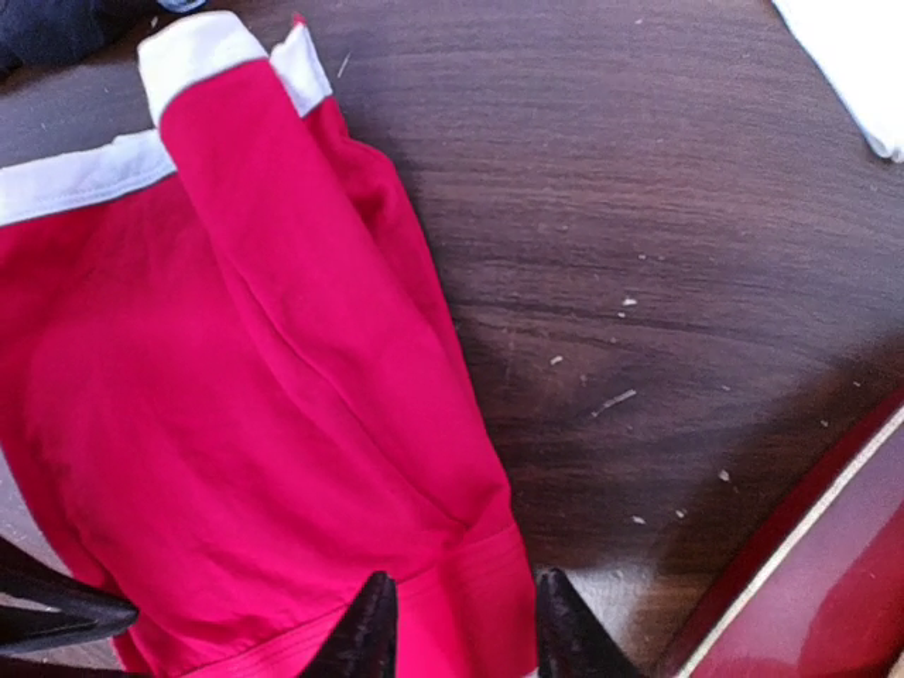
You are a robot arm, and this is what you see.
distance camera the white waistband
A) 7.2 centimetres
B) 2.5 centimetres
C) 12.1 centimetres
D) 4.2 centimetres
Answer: C)
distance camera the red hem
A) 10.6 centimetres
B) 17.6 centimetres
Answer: A)
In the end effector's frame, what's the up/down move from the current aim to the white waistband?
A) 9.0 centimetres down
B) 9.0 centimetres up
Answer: B)
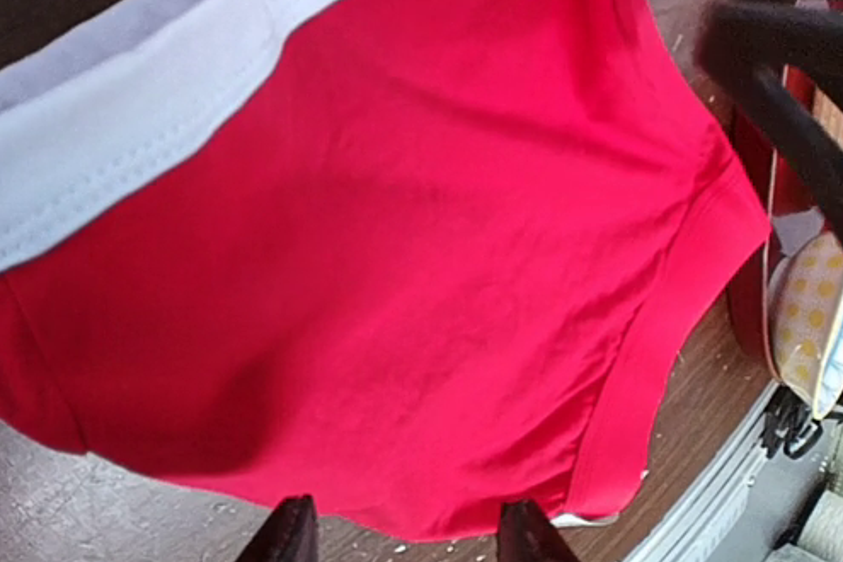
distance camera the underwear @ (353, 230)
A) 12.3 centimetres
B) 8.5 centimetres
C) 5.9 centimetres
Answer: A)
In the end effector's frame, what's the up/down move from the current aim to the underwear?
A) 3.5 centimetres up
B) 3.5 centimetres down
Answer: A)
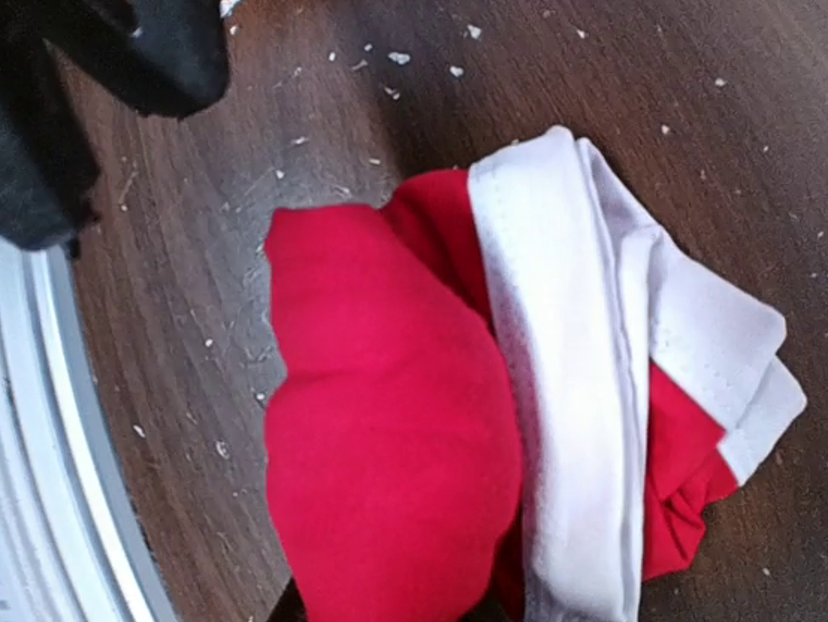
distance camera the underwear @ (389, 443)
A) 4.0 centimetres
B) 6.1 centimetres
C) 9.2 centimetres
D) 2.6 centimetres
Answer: B)
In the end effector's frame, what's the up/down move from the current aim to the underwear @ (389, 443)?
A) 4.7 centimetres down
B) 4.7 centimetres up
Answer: B)
